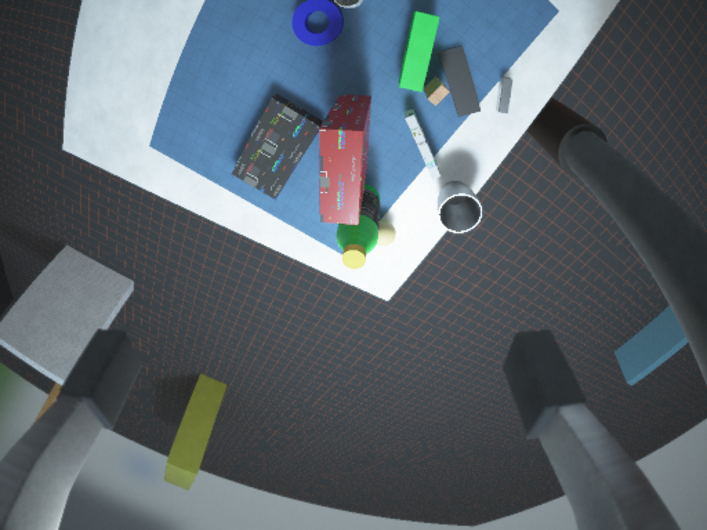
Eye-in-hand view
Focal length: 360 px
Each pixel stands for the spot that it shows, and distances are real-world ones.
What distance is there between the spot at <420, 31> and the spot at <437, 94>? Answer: ~8.3 centimeters.
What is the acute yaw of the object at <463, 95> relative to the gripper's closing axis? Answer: ~69°.
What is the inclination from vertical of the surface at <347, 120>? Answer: ~0°.
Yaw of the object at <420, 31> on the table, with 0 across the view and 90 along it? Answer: ~81°.
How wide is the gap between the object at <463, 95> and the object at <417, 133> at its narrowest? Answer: ~5.5 centimeters.
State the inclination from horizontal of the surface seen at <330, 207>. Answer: ~0°.
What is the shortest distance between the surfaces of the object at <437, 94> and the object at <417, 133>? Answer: ~3.1 centimeters.
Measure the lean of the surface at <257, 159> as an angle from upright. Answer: ~90°.
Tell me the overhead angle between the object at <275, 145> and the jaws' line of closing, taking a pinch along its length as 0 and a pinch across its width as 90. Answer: ~56°.
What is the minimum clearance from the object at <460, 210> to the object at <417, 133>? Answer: ~2.0 centimeters.
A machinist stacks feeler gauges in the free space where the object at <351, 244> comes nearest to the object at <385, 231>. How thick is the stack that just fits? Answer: ~1.0 centimeters.
